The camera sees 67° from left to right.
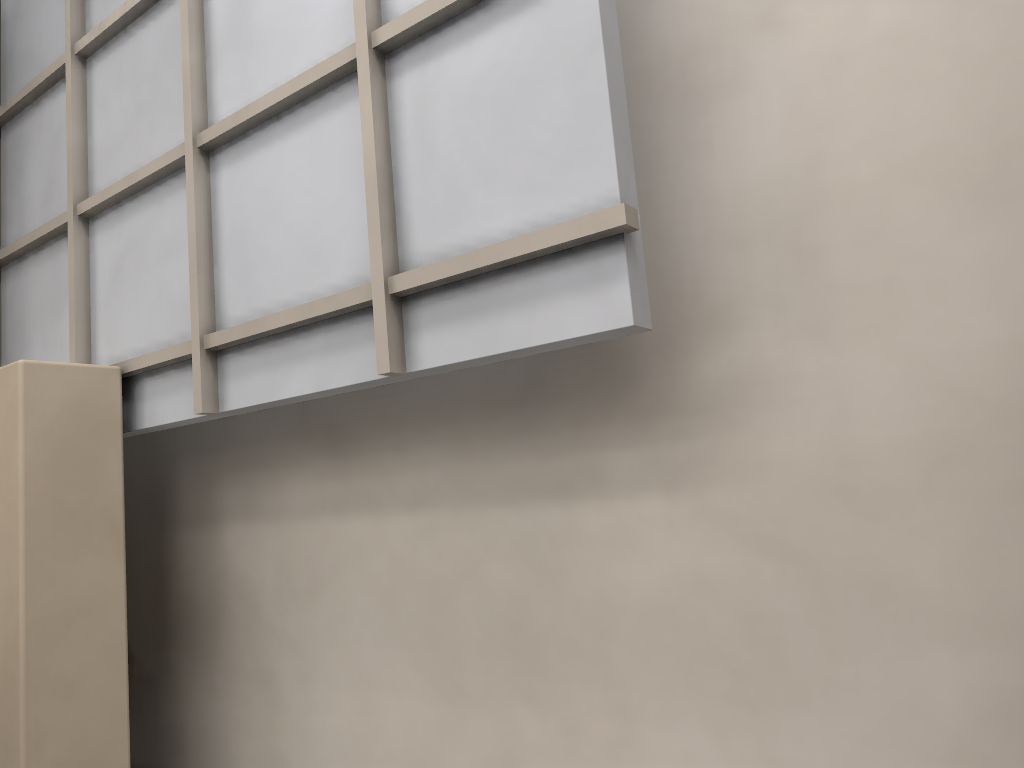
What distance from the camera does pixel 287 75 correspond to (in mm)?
1554

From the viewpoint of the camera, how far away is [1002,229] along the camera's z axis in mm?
1036

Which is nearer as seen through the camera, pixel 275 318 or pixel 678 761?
pixel 678 761

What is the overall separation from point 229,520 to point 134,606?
1.786 feet

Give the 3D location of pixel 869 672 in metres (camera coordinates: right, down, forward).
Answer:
(0.514, 0.415, 1.103)

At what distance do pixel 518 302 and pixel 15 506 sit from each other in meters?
1.185

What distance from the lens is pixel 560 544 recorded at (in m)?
1.420

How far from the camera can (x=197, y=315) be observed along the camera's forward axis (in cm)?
162.9

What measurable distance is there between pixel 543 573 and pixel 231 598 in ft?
3.255

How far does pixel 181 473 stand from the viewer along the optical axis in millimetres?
2169

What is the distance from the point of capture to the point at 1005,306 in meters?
1.029

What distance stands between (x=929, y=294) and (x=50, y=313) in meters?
2.142

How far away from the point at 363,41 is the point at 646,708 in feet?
4.140

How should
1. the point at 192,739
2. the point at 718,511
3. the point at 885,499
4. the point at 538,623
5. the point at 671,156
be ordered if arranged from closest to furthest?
the point at 885,499 < the point at 718,511 < the point at 671,156 < the point at 538,623 < the point at 192,739

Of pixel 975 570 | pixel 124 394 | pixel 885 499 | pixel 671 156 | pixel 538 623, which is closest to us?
pixel 975 570

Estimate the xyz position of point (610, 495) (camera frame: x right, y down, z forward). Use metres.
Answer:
(0.175, 0.198, 1.364)

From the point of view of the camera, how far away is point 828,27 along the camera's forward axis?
3.885 ft

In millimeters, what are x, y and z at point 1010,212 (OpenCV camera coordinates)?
(670, -231, 1031)

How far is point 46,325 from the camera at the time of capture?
213.8 centimetres

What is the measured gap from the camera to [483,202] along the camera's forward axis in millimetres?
1235

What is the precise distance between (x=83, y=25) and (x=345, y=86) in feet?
3.754

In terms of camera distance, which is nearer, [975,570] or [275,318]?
[975,570]

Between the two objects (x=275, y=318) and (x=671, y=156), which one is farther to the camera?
(x=275, y=318)
